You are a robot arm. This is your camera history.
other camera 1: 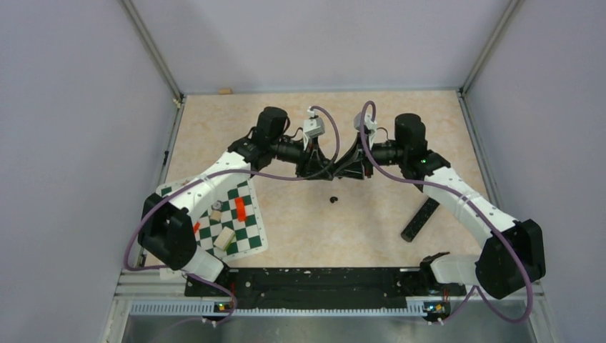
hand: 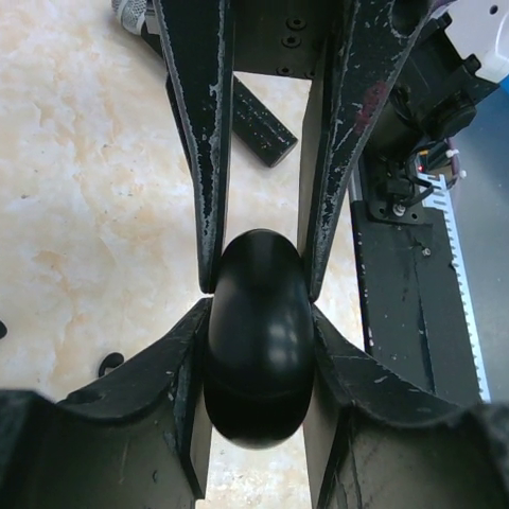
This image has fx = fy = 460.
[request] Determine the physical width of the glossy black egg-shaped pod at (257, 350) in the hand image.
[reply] Roughly 2.5 centimetres.
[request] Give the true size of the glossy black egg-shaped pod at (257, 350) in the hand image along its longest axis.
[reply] Approximately 5.8 centimetres.
